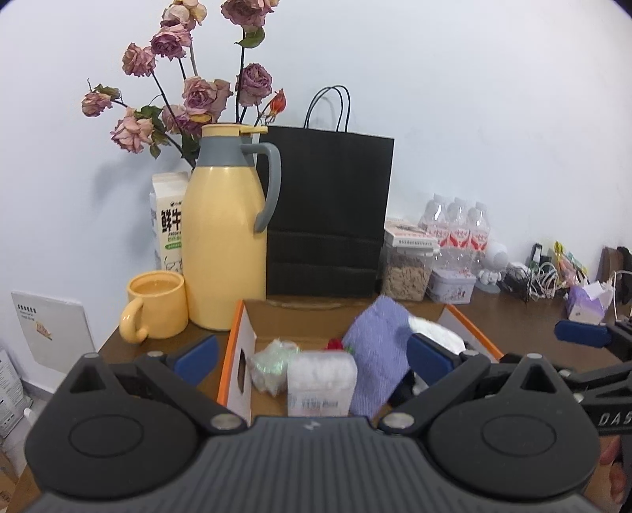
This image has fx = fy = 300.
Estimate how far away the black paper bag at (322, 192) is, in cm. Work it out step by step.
Physical span ~ 32.5 cm
Opposite edges: (316, 295), (327, 131)
Span in pixels = sqrt((327 - 316)**2 + (295 - 131)**2) = 164 px
Depth = focal length * physical span / span in pixels = 300 * 32.5 / 164 = 59.5 cm
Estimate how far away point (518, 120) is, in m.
0.60
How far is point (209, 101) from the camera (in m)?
0.38
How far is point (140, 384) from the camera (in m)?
0.08
